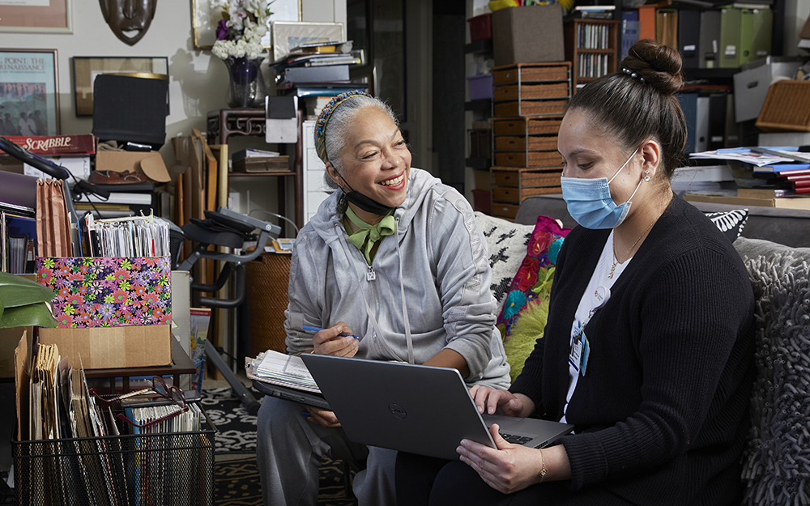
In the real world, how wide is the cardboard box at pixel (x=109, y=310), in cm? 28.4 centimetres or so.
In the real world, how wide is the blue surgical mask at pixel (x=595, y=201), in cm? 15.4 centimetres or so.
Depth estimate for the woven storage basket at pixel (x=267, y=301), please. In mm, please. It's 3785 millimetres away.
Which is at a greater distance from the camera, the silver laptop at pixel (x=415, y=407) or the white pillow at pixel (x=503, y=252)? Looks like the white pillow.
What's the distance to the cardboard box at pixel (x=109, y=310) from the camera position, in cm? About 221.9 centimetres.
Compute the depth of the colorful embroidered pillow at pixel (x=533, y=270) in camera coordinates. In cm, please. 264.9 centimetres or so.
